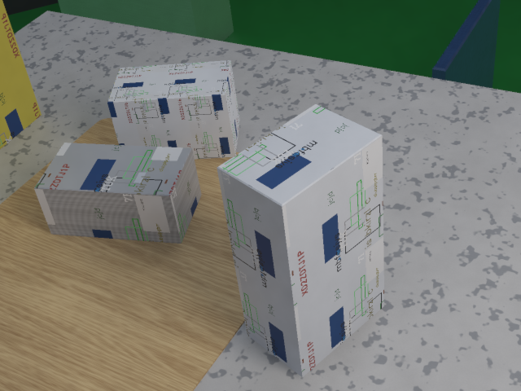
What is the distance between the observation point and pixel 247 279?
56.9cm

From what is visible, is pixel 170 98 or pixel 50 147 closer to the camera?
pixel 170 98

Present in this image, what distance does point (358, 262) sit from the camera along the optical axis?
0.573 meters

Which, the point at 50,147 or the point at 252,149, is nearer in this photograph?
the point at 252,149

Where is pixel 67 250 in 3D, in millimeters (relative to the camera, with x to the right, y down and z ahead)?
(-176, 50, 721)

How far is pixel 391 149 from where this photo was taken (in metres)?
0.787

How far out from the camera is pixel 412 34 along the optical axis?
2.640m

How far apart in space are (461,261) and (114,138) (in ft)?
1.294

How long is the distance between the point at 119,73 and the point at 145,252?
20.4 centimetres

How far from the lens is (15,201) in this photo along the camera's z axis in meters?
0.786

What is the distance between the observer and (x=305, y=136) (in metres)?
0.531

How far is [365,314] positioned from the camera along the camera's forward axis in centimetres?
61.3

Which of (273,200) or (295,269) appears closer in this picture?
(273,200)

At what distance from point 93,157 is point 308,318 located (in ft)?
0.927

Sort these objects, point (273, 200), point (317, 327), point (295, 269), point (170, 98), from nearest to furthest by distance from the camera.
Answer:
point (273, 200)
point (295, 269)
point (317, 327)
point (170, 98)

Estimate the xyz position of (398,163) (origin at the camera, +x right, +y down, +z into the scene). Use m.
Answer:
(0.134, -0.031, 0.769)

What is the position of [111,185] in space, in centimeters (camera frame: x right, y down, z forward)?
(-13.1, -0.9, 69.4)

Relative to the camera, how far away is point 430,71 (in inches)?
96.65

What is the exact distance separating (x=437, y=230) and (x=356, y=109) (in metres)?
0.205

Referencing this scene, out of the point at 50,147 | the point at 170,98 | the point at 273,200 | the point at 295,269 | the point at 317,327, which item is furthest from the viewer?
the point at 50,147

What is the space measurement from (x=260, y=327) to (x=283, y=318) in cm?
4.2

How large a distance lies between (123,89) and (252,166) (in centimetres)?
31.2

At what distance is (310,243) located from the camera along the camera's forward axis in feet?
1.700
